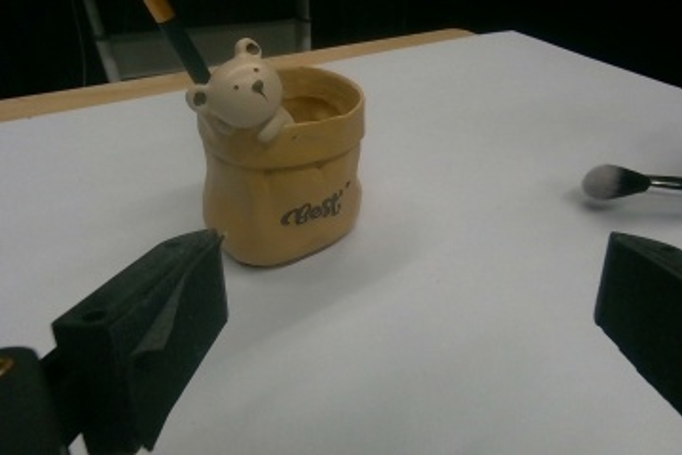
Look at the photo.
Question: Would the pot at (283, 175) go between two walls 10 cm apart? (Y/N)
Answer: Y

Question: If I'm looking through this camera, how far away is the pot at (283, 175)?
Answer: 17.9 cm

